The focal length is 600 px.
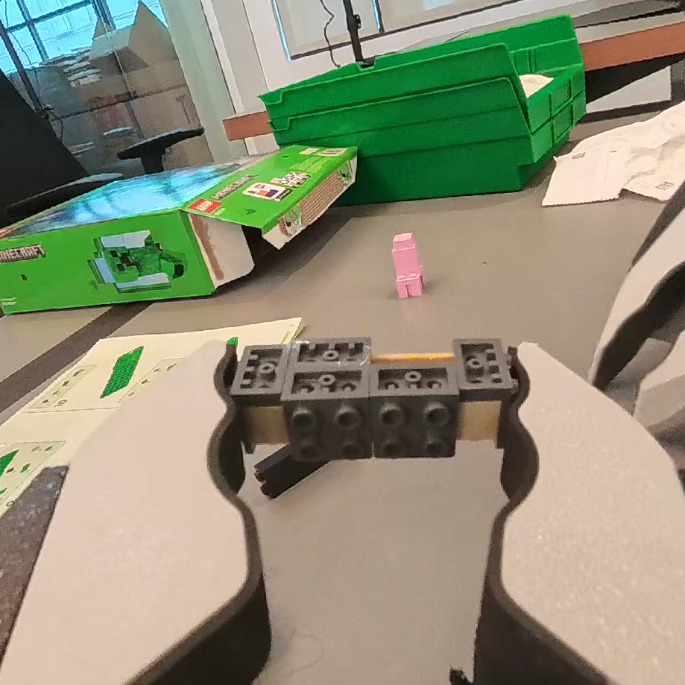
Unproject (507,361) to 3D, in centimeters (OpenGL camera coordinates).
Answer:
(3.3, -0.4, -11.5)

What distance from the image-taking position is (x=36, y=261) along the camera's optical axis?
58.2 centimetres

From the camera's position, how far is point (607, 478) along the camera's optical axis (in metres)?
0.086

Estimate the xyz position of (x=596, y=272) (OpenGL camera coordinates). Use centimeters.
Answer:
(16.7, 4.3, -38.6)

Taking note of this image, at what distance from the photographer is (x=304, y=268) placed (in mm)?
534

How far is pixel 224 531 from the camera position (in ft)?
0.258

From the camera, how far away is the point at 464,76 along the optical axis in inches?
21.52

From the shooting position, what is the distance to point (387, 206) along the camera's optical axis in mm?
656

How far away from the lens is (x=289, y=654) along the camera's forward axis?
0.624 feet

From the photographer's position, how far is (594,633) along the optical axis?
63 millimetres

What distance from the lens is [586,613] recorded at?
0.217 ft
